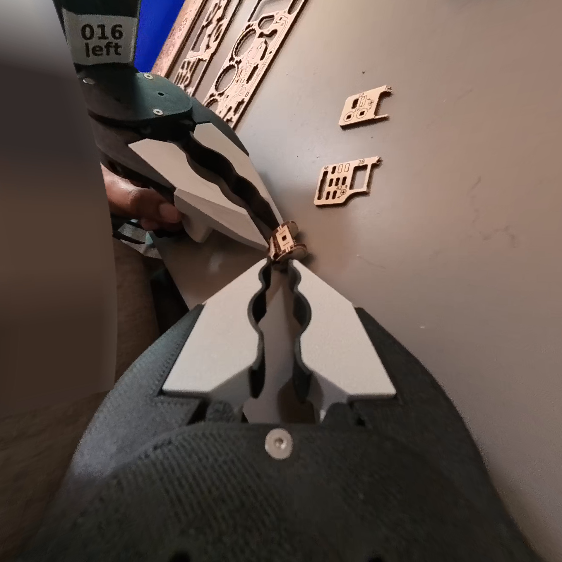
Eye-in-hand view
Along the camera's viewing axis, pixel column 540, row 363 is 85 mm out.
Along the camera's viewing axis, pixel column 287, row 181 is 181 mm out.
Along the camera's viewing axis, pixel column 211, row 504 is 42 mm out.
